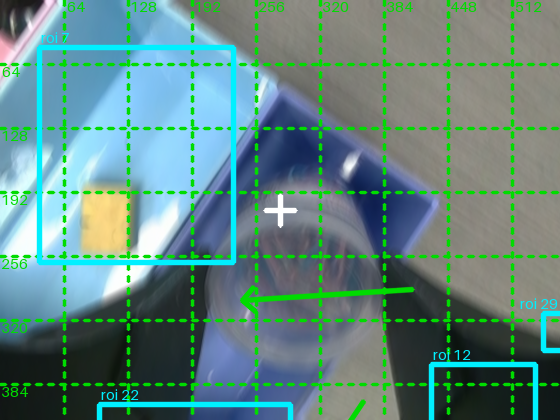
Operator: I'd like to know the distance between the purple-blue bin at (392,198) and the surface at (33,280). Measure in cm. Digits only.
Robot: 17.8
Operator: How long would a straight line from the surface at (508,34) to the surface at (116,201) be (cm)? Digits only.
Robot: 22.8
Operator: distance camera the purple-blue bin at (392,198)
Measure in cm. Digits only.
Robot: 18.6
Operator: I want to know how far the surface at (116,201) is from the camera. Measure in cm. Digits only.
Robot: 19.8
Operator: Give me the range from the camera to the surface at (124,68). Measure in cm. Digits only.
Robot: 20.8
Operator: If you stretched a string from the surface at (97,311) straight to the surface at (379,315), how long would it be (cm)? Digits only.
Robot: 8.5
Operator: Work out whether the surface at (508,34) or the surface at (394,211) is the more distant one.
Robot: surface at (508,34)
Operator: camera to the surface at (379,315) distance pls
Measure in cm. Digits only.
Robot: 13.6
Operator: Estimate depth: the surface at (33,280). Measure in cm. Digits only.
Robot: 21.0
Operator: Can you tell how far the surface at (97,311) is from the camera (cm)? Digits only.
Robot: 9.3
